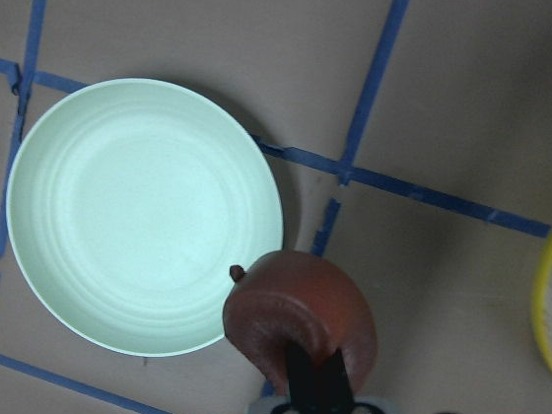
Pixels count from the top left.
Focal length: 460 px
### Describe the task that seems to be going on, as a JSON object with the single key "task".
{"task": "moving a rounded reddish-brown object with a gripper, possibly to or from a plate"}

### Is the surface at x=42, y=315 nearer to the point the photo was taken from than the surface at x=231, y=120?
no

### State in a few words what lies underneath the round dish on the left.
A flat surface with tape lines

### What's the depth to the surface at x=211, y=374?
about 368 mm

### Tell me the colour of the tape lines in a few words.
Dark blue

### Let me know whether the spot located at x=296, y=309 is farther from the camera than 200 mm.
no

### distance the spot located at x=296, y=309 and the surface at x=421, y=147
about 211 mm

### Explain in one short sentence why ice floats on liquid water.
Ice floats because it is less dense than liquid water.

